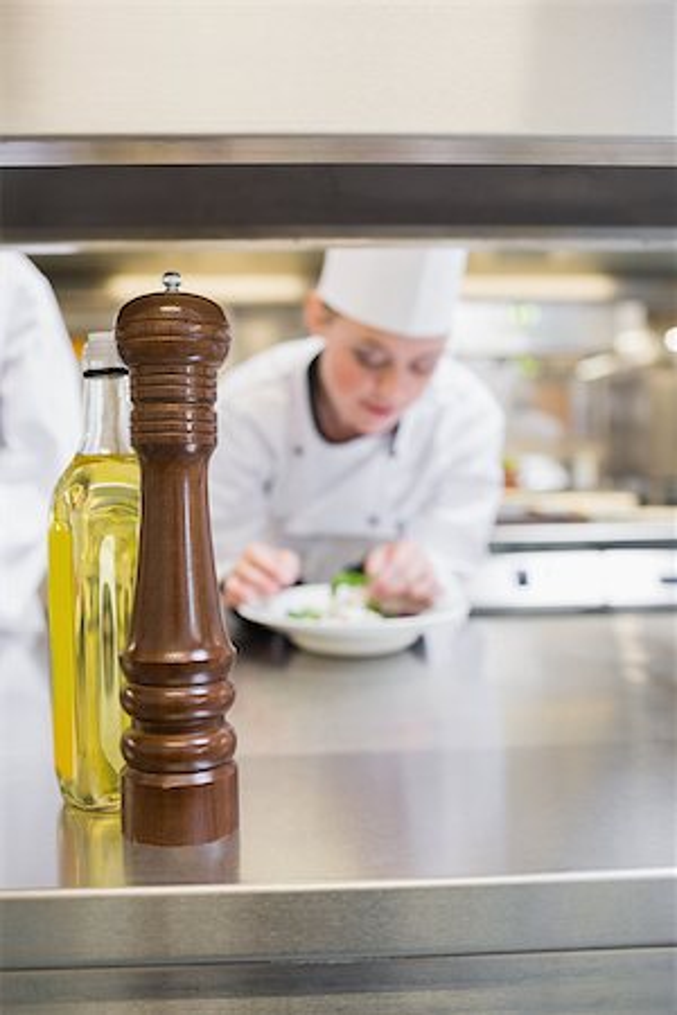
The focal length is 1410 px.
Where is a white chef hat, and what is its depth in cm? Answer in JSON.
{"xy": [393, 287], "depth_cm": 180.9}
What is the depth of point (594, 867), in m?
0.915
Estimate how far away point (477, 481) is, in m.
2.142
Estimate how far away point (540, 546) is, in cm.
285.3
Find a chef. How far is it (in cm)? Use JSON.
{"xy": [359, 440], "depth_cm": 212.3}
